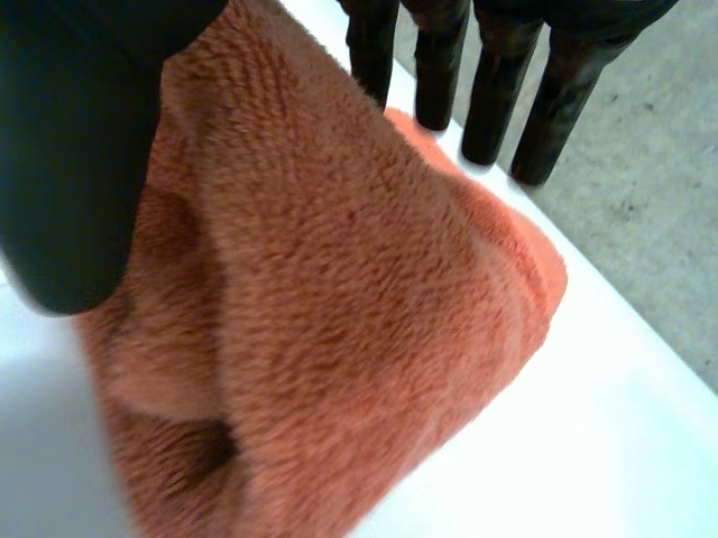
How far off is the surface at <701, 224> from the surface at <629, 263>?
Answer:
Approximately 0.083 m.
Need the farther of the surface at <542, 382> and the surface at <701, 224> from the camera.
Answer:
The surface at <701, 224>.
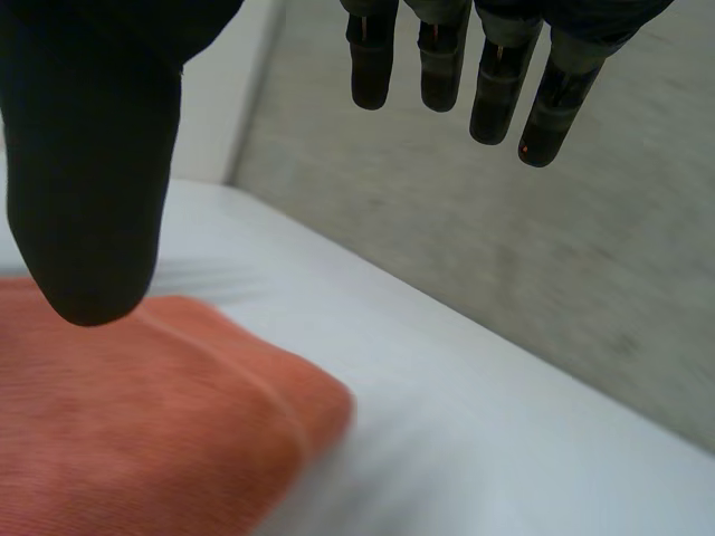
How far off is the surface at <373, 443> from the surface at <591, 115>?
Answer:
Approximately 0.520 m.
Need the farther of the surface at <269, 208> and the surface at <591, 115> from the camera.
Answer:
The surface at <269, 208>.
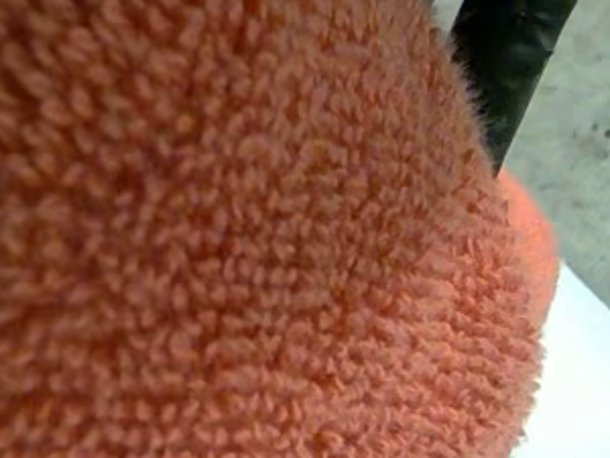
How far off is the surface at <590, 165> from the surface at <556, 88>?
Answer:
Approximately 0.056 m.
